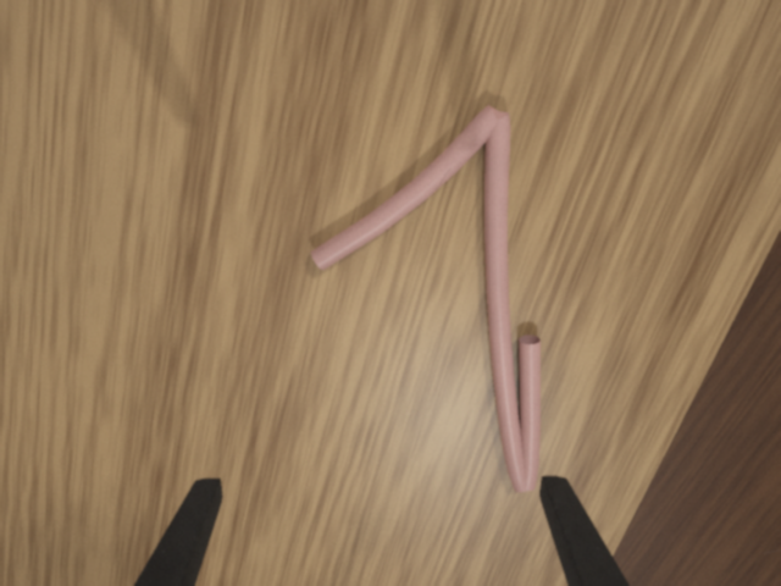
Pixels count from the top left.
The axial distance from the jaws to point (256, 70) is 82 mm.
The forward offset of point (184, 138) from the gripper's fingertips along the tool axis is 82 mm.
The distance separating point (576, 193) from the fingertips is 108 mm.
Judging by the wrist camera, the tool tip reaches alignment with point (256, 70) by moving up.
